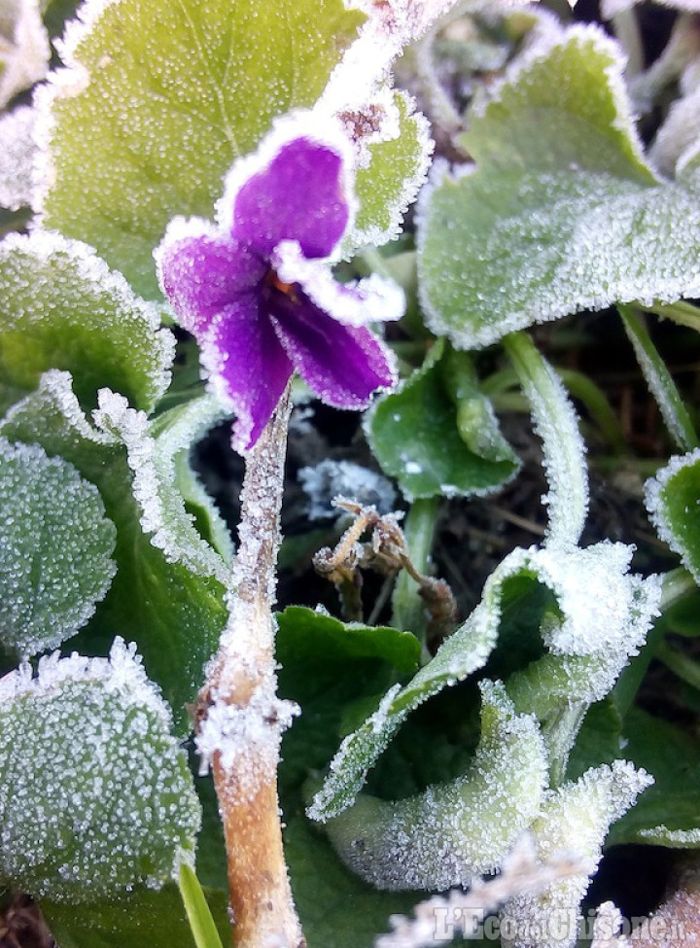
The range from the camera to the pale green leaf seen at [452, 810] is 3.8 inches.
